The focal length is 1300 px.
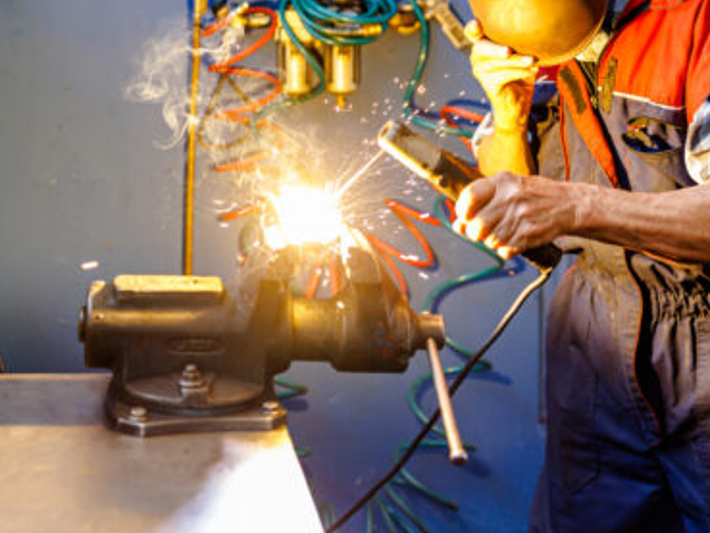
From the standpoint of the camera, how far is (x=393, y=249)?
2663mm

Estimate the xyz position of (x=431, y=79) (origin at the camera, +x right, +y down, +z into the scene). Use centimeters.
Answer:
(16, -38, 262)

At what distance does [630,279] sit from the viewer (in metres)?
1.81

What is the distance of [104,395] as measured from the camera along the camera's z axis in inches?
68.2

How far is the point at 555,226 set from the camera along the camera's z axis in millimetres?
1627

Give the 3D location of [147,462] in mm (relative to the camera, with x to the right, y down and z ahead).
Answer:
(-231, 218, 1470)

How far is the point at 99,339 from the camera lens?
1632 mm

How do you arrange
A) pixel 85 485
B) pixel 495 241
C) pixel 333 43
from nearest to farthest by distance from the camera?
pixel 85 485 → pixel 495 241 → pixel 333 43

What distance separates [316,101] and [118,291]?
1036mm

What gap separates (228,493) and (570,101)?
2.65 feet

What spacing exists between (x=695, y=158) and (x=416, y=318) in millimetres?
416

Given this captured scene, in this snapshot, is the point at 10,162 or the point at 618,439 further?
the point at 10,162

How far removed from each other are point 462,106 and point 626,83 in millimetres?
924

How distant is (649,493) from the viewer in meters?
1.87

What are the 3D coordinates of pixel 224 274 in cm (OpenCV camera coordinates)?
(-26, 1, 265)

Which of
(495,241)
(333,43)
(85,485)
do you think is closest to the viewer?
(85,485)

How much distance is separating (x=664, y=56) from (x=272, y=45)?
1088mm

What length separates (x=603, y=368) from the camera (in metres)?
1.86

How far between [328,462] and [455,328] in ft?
1.24

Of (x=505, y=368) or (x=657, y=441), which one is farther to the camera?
(x=505, y=368)

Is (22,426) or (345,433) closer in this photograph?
(22,426)

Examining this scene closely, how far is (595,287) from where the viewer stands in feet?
6.19

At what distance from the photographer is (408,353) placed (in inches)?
66.4
